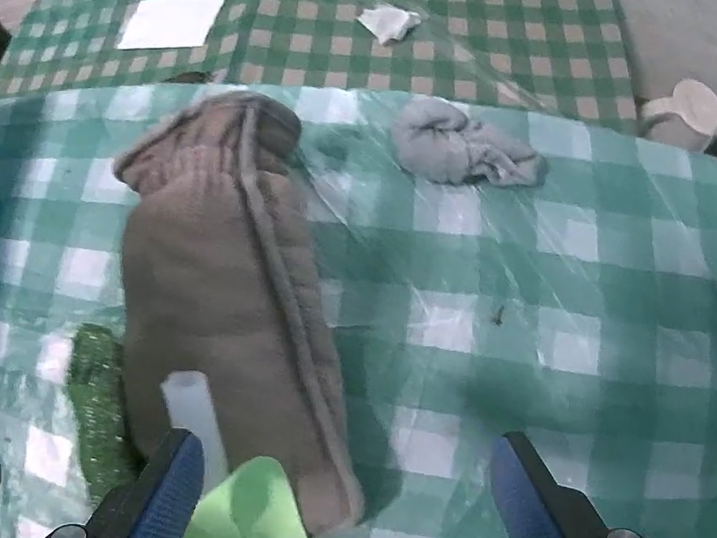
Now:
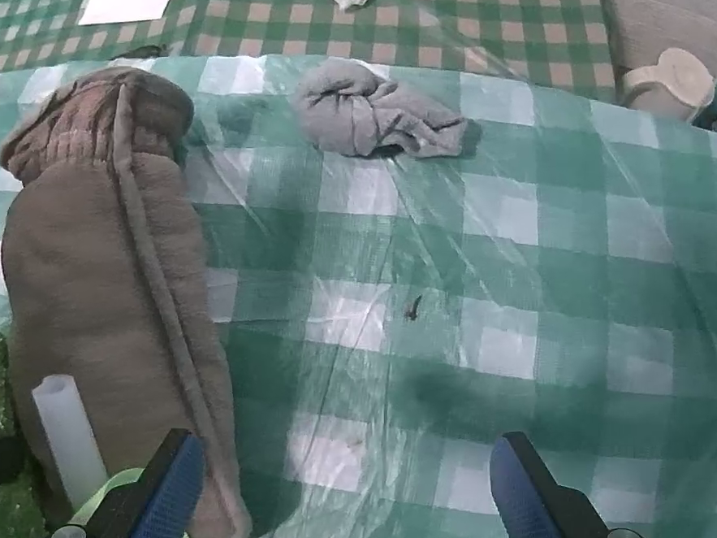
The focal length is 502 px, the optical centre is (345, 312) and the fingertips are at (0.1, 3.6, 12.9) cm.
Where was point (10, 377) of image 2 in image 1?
[124, 375]
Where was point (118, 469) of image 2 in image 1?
[242, 459]
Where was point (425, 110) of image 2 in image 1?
[507, 145]
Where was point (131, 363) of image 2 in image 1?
[257, 361]
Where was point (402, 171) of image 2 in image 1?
[483, 196]
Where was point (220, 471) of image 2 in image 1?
[338, 459]
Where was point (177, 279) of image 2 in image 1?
[300, 286]
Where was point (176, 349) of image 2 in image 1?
[299, 349]
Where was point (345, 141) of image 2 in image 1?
[441, 170]
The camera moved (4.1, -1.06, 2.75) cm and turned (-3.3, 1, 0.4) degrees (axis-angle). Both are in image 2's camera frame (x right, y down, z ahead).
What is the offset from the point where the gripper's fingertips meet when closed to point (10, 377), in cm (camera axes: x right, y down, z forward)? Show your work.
In image 1: (124, 375)
Lens distortion: too large to triangulate
Depth ≈ 17.9 cm
Right of the camera ≈ -14.4 cm
Down from the camera ≈ 2.8 cm
Offset = (right, down, depth) − fingertips = (-14.4, 2.8, 17.9) − (0.1, 3.6, 12.9) = (-14.5, -0.8, 5.0) cm
Between the fingers? no
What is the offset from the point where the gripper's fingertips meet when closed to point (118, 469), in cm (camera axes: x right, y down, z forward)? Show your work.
In image 1: (242, 459)
Lens distortion: too large to triangulate
Depth ≈ 17.0 cm
Right of the camera ≈ -8.7 cm
Down from the camera ≈ 5.9 cm
Offset = (right, down, depth) − fingertips = (-8.7, 5.9, 17.0) − (0.1, 3.6, 12.9) = (-8.8, 2.3, 4.1) cm
Between the fingers? no
